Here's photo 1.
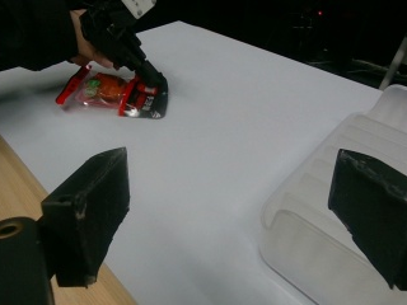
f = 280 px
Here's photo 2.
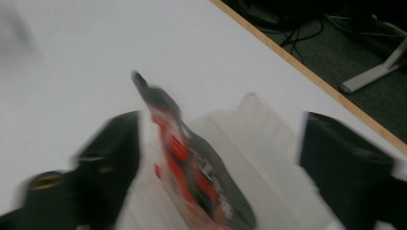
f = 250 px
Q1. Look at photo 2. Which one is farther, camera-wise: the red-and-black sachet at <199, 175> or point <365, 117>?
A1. point <365, 117>

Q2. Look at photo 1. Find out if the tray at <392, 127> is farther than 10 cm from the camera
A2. yes

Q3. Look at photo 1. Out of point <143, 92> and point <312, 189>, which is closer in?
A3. point <312, 189>

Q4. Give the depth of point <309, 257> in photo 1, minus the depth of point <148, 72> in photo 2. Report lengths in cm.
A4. -20.1 cm

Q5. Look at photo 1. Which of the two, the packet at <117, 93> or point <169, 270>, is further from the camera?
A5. the packet at <117, 93>

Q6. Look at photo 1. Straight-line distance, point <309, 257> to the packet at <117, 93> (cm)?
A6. 34.1 cm

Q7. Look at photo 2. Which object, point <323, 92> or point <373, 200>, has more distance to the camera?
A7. point <323, 92>

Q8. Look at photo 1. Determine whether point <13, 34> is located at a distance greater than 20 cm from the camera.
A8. yes

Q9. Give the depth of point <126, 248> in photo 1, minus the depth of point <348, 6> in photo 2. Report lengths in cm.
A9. -160.9 cm

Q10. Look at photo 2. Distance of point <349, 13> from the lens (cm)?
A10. 185.9 cm

